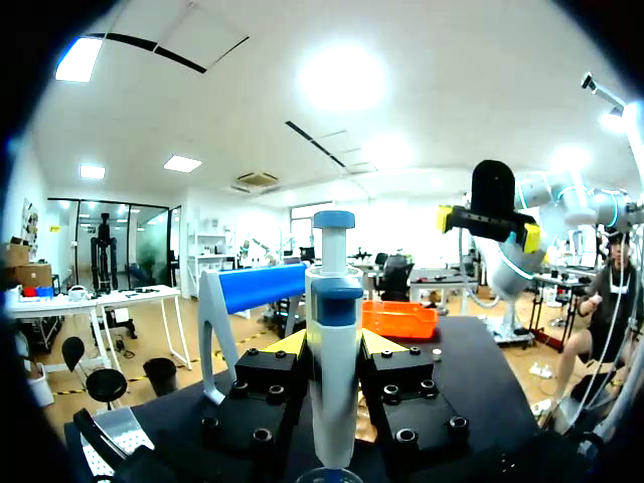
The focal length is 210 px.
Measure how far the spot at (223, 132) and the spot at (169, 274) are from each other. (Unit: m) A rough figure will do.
4.3 m

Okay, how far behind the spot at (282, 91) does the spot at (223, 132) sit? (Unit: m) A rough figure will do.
0.6 m

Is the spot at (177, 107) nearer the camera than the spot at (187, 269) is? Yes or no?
yes

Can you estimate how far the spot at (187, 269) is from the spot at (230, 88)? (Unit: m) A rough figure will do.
3.9 m

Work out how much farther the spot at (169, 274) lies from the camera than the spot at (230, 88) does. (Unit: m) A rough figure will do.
3.0 m

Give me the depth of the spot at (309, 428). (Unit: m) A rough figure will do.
0.3 m

